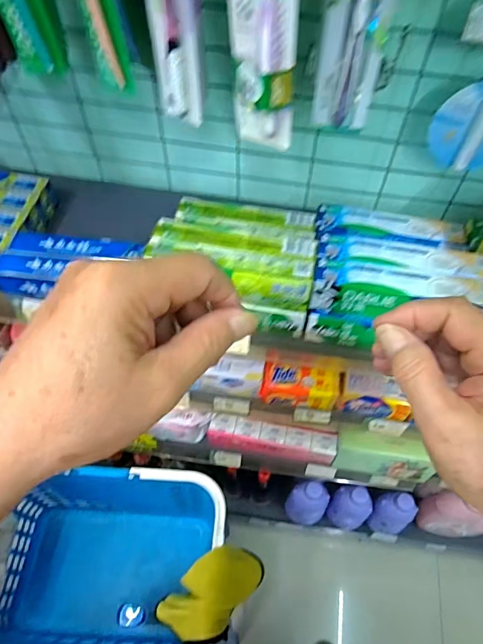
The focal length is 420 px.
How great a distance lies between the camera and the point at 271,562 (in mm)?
1304

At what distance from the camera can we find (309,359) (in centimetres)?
63.5

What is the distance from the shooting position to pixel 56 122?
2.285ft

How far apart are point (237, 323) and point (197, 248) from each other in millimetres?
283

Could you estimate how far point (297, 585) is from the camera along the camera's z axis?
4.167 ft

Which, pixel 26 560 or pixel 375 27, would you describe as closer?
pixel 375 27

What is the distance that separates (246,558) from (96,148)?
2.214 ft

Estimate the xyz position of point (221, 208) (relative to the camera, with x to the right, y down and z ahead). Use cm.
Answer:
(-2.5, -14.8, 58.8)

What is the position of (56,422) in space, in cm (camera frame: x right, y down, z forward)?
(-7.3, 4.1, 16.8)

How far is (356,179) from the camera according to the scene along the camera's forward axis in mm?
679

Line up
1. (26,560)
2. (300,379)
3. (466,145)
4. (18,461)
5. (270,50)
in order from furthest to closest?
(26,560)
(300,379)
(466,145)
(270,50)
(18,461)

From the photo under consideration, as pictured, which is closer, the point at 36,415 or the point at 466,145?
the point at 36,415

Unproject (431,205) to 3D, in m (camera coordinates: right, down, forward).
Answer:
(0.303, -0.180, 0.684)

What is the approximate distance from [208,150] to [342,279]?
330mm

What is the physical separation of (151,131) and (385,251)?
36.9 centimetres

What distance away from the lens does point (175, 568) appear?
0.841 metres

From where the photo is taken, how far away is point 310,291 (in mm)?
461

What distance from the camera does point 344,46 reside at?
1.357 feet

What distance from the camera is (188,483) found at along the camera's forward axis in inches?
28.07

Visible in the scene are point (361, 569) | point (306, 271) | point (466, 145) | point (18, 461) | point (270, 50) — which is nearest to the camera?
point (18, 461)

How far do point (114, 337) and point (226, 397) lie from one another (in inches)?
20.89

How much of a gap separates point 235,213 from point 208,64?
0.538ft

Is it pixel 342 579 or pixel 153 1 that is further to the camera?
pixel 342 579
